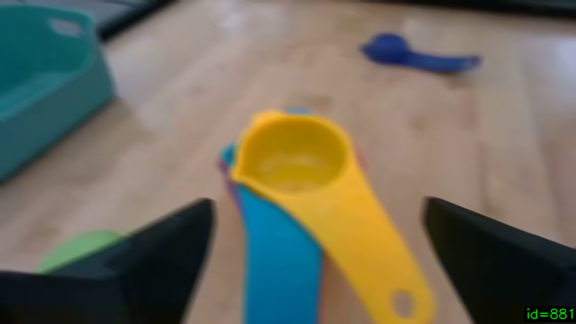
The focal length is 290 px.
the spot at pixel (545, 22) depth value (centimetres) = 40.1
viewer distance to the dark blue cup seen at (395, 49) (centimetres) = 33.5
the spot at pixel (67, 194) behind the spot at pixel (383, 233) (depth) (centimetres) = 9.9
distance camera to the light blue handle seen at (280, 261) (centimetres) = 13.0
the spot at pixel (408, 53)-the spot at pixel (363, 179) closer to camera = spot at pixel (363, 179)
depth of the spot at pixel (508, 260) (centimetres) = 6.9
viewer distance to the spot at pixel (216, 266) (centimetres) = 18.7
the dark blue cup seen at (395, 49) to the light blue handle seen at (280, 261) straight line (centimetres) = 29.8
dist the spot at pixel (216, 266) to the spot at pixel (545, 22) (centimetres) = 52.6
